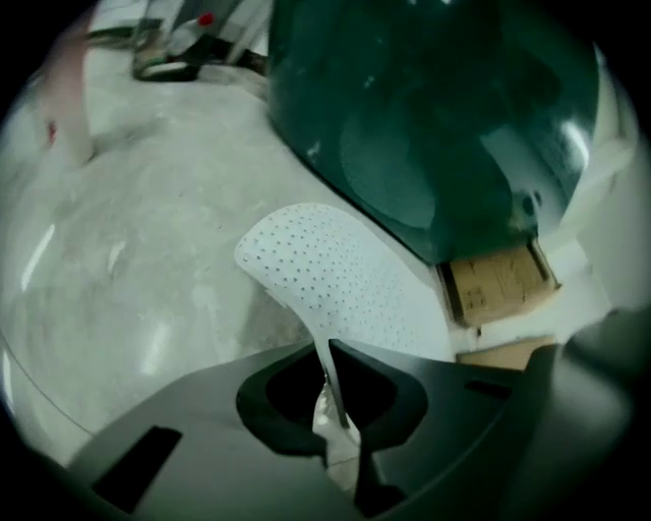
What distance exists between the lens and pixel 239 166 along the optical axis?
18.8cm

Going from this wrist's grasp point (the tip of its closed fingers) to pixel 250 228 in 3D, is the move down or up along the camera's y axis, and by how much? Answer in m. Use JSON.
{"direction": "up", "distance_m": 0.091}

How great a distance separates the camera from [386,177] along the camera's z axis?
0.262 m

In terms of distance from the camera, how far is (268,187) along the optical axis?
209mm

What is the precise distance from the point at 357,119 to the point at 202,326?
314 mm

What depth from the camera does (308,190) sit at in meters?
0.267

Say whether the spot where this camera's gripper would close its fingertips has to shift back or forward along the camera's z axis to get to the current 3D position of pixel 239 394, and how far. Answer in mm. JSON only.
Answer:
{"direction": "back", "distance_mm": 68}

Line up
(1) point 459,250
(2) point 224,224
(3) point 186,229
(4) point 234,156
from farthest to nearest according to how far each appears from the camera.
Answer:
(1) point 459,250 > (4) point 234,156 > (2) point 224,224 > (3) point 186,229

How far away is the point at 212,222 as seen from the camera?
0.141 metres

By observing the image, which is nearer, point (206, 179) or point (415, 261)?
point (206, 179)

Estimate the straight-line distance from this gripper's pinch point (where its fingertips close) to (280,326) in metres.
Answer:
0.068

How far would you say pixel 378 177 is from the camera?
266 mm

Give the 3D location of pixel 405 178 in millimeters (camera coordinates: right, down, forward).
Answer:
(152, -157, 252)

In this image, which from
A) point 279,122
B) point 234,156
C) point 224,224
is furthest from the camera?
point 279,122

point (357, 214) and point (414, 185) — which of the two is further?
point (357, 214)

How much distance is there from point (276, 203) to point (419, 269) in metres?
0.537

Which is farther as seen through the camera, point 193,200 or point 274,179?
point 274,179

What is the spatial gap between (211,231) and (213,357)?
120 millimetres

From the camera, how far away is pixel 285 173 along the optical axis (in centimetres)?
24.4

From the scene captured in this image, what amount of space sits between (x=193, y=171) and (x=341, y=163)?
0.777 ft

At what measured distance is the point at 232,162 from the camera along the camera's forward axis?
0.183m

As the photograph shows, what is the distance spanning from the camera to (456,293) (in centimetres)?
63.0

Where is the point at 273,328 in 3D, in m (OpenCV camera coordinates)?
(-0.052, 0.067, 0.142)

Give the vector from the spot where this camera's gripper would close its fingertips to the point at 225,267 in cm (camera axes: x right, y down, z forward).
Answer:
(-10.5, -4.8, 2.4)

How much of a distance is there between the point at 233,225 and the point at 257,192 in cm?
6.9

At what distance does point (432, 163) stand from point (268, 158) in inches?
11.27

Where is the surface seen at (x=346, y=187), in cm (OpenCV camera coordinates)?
(4.4, -15.5, 30.4)
